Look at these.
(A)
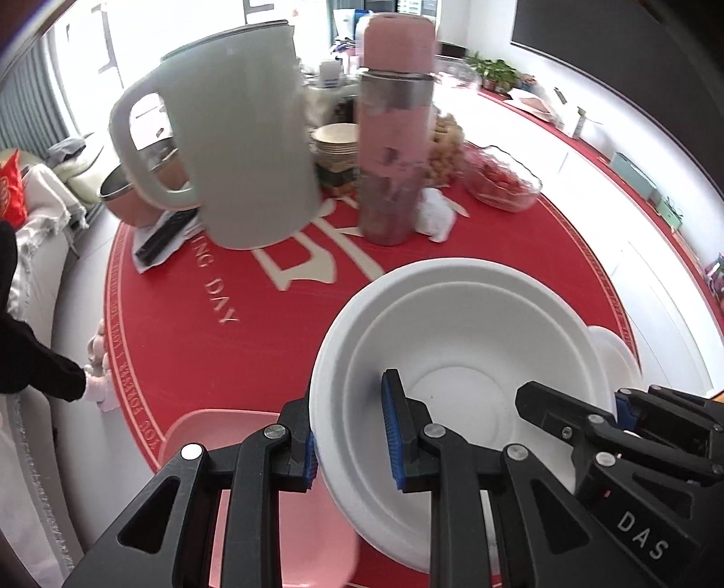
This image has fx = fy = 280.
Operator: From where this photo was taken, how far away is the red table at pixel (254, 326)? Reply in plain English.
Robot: It's 24.5 centimeters away.
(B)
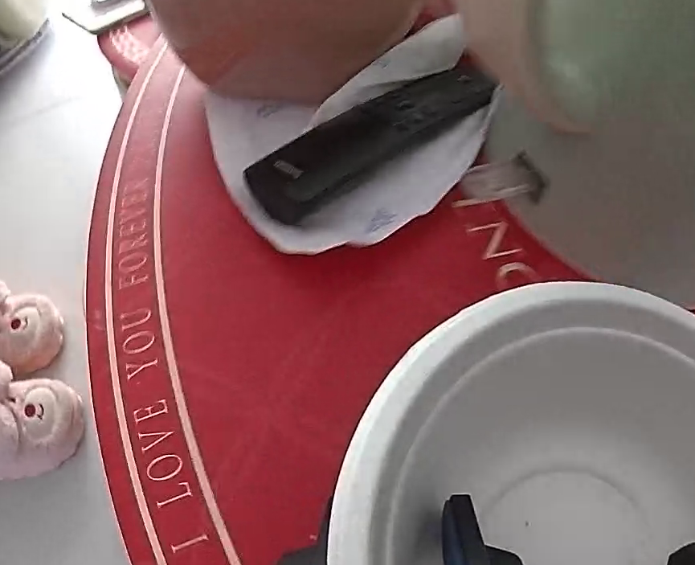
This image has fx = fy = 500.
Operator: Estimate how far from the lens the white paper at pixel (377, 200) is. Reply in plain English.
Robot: Looks like 20.5 centimeters.
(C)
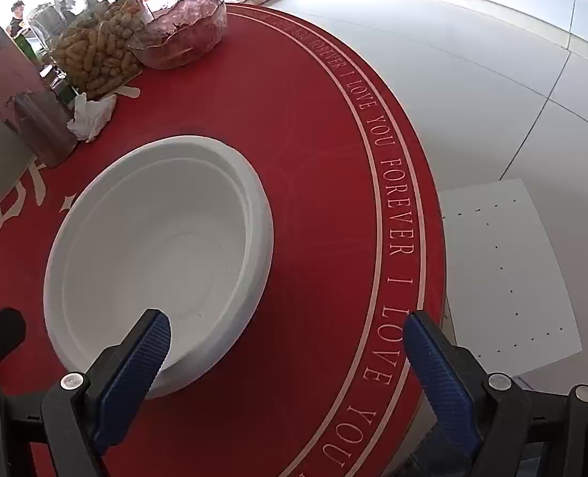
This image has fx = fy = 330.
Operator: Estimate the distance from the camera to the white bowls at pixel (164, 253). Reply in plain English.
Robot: About 18.5 centimeters from the camera.
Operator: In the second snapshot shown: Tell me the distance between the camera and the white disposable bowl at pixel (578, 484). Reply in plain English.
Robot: The depth is 12.3 centimeters.
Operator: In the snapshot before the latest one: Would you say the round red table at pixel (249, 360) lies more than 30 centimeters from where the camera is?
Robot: No
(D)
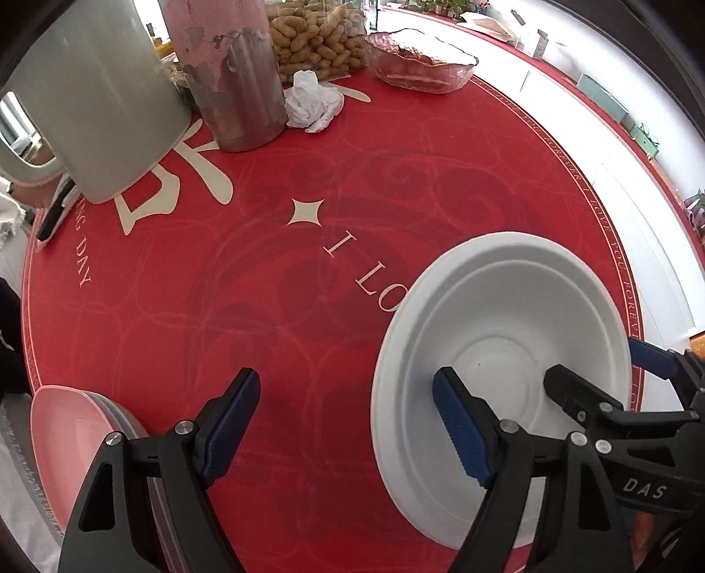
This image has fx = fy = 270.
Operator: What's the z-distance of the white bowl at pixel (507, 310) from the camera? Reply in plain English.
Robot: That's 11.7 centimeters.
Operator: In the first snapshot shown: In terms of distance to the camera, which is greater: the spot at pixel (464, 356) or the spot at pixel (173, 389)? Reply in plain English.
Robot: I'd go with the spot at pixel (173, 389).
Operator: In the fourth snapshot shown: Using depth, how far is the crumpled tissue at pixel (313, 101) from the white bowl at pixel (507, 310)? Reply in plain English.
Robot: Estimated: 20.0 centimeters.
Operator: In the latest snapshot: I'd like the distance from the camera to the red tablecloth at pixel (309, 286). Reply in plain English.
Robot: About 14.5 centimeters.
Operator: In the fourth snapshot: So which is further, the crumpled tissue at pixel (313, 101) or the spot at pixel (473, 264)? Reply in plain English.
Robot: The crumpled tissue at pixel (313, 101) is further away.
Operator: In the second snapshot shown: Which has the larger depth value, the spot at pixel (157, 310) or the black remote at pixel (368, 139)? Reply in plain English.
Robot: The black remote at pixel (368, 139) is the farther one.
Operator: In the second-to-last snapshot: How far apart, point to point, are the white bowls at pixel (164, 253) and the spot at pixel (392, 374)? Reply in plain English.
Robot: Around 13.9 centimeters, point to point.
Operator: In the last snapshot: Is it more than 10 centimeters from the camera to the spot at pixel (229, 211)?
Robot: Yes
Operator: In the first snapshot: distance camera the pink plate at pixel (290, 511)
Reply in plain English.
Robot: Its depth is about 15.5 centimeters.
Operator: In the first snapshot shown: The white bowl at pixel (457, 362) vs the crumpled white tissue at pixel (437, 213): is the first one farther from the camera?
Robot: No
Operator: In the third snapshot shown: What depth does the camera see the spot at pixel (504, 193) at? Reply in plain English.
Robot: 41.4 centimeters.
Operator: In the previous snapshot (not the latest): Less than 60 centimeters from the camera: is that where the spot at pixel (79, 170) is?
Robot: Yes
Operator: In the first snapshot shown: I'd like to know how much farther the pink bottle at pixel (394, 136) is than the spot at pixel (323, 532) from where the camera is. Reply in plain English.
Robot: Something like 3.8 centimeters.
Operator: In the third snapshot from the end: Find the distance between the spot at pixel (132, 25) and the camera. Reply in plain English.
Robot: That's 51.4 centimeters.
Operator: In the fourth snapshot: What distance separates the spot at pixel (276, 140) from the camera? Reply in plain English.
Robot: I'd say 18.7 centimeters.
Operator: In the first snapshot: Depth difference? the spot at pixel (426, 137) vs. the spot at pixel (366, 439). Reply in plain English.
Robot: Estimated 10.2 centimeters.
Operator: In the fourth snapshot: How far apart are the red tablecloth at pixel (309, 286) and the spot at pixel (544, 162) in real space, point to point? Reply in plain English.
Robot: It comes to 25.0 centimeters.
